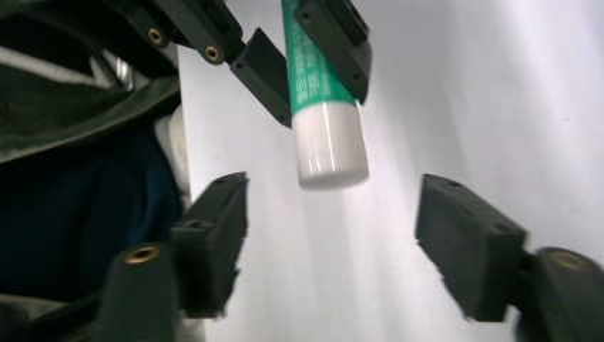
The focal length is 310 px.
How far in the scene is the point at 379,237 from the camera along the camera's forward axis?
18.9 centimetres

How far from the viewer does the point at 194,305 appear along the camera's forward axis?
2.96 inches

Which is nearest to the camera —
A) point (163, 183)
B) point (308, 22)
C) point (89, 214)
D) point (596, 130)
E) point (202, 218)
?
point (202, 218)

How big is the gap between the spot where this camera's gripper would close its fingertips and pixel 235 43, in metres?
0.07

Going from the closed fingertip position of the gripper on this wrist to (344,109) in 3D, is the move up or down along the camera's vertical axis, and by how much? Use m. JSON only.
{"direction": "up", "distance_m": 0.030}

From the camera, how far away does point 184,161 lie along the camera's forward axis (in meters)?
0.37

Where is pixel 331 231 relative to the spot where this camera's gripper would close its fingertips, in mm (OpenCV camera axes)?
(11, 31, 90)

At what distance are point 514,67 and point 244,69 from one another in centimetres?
15.1

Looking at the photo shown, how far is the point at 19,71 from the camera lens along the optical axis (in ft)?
1.18

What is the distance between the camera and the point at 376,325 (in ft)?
0.60

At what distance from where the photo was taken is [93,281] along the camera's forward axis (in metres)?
0.31

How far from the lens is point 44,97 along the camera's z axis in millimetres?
368

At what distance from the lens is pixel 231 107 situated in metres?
0.25

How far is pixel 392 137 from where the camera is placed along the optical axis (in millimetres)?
193

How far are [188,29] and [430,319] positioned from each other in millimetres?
186

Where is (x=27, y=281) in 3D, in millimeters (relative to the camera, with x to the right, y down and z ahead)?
(-249, 100, 281)

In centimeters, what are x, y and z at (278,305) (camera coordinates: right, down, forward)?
(-1.5, 9.2, 21.1)

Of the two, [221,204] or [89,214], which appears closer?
[221,204]

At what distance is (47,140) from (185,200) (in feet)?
0.49

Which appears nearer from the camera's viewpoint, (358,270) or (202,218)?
(202,218)

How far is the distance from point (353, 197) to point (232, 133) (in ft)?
0.35

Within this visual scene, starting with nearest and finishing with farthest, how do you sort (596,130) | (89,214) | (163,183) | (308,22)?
(308,22)
(596,130)
(89,214)
(163,183)

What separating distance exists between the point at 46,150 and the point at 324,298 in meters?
0.32

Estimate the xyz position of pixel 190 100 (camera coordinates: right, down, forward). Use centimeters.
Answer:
(-9.5, -6.1, 26.4)

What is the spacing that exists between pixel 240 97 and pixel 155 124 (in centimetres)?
20.5

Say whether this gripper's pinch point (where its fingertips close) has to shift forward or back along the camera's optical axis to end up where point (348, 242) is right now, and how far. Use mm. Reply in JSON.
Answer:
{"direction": "forward", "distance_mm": 84}

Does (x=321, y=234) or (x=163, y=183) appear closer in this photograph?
(x=321, y=234)
